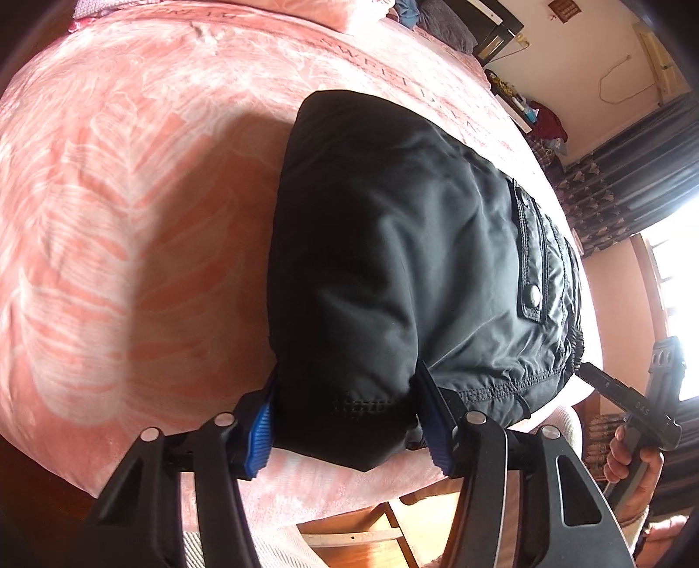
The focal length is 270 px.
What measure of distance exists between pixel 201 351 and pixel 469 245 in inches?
6.25

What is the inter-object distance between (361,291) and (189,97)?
245mm

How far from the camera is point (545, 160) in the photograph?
5.401ft

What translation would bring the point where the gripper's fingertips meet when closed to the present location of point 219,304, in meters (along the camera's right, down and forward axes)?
(-0.074, -0.031, 0.010)

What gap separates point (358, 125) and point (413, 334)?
124mm

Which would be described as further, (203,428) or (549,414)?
(549,414)

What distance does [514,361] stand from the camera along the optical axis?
15.8 centimetres

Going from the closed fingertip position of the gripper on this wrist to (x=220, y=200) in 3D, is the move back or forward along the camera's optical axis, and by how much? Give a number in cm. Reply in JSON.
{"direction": "forward", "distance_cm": 2.7}

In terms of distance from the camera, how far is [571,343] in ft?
0.665

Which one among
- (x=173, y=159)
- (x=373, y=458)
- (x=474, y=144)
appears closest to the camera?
(x=373, y=458)

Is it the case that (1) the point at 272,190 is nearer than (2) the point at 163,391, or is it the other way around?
(2) the point at 163,391

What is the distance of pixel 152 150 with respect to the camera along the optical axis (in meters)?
0.138

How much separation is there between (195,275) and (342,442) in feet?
0.395

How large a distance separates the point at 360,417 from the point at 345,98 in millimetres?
193

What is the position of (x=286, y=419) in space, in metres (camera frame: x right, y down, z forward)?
(-0.024, 0.048, 0.095)

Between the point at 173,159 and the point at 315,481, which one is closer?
the point at 315,481

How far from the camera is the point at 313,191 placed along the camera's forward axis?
0.412 ft

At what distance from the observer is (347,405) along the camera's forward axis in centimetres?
9.2

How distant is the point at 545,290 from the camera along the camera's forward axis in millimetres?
175

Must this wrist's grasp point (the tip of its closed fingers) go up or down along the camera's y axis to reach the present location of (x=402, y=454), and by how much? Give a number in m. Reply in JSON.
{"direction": "down", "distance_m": 0.064}

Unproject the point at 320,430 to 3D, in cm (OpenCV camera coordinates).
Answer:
(-1.1, 5.0, 9.2)

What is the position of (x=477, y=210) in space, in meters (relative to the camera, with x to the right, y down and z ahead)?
(0.079, -0.053, 0.144)

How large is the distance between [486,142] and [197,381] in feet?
2.015

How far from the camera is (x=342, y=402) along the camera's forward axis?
0.302ft

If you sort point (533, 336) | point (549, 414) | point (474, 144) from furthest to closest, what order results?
1. point (474, 144)
2. point (549, 414)
3. point (533, 336)

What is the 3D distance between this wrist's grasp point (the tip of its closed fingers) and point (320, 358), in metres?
0.038

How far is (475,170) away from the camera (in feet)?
0.522
